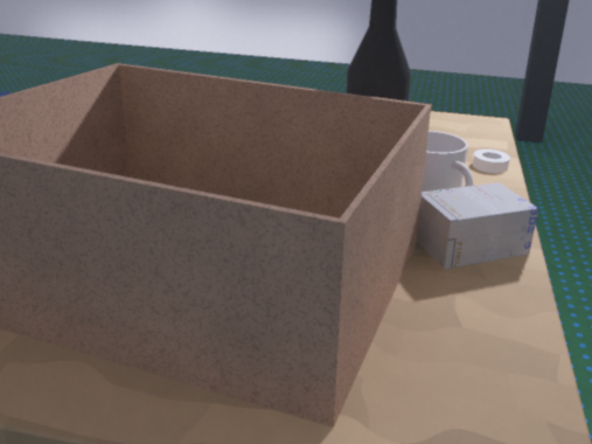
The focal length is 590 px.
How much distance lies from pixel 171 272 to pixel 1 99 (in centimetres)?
29.7

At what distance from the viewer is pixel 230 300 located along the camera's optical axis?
0.433 m

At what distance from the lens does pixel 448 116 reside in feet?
3.807

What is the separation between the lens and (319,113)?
0.666 meters

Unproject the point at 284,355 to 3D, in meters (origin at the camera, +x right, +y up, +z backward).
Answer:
(-0.008, -0.096, -0.436)

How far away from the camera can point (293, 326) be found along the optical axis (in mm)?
421

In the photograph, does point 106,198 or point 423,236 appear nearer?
point 106,198

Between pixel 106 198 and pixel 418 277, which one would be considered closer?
pixel 106 198

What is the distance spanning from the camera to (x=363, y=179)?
68.0 centimetres

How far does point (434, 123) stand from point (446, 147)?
339mm

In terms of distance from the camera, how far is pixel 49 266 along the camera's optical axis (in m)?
0.492

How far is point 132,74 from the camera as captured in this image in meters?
0.742

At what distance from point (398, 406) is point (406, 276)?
18.9 centimetres

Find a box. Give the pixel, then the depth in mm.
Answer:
[475, 224], 628 mm

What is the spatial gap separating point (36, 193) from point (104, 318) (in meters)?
0.112

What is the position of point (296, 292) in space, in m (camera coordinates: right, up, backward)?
(0.001, -0.048, -0.407)

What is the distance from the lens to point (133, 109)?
0.764m

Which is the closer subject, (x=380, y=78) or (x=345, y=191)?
(x=380, y=78)
